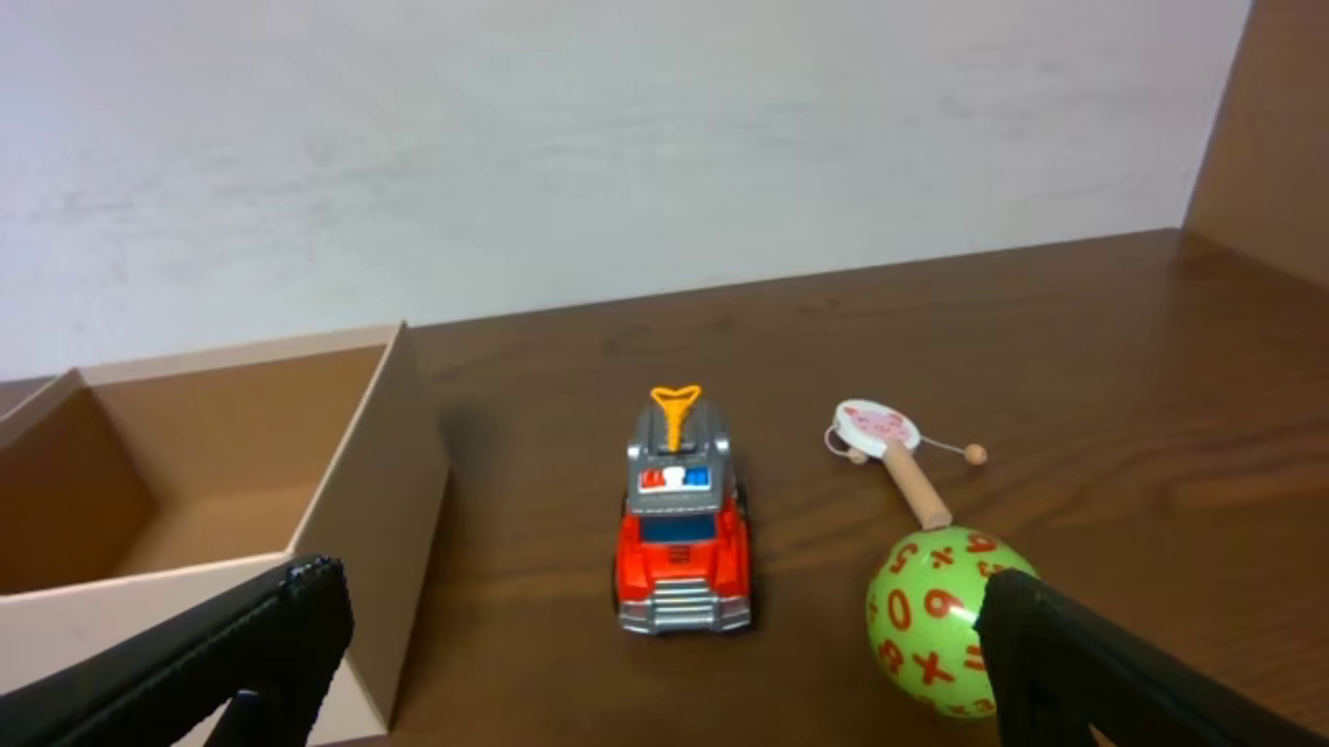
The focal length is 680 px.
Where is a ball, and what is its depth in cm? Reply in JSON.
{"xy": [929, 582], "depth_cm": 23.6}
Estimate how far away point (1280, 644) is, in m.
0.265
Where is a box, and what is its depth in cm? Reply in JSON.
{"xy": [200, 465], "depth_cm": 40.8}
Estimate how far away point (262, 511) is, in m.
0.405
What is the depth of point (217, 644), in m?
0.072
